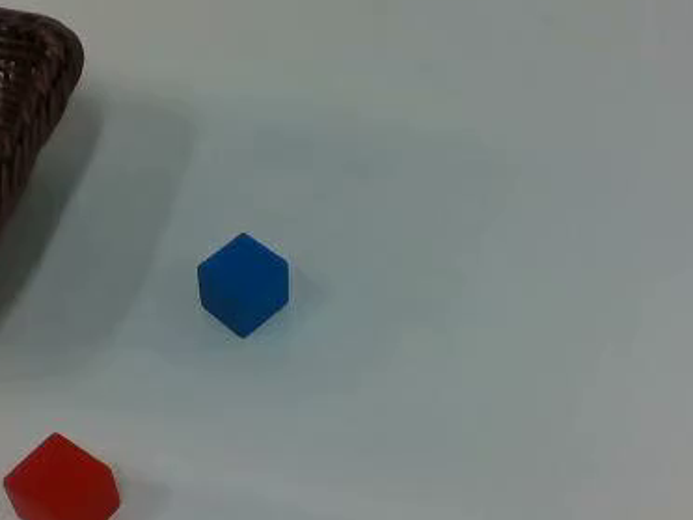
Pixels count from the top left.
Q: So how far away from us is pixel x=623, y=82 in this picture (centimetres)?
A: 63.3 centimetres
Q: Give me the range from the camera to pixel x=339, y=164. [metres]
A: 0.587 metres
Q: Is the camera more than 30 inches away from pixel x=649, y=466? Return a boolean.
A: false
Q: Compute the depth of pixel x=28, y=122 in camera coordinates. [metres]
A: 0.518 metres
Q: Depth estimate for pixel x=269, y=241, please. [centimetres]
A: 54.9 centimetres
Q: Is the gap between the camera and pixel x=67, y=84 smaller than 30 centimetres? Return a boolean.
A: false
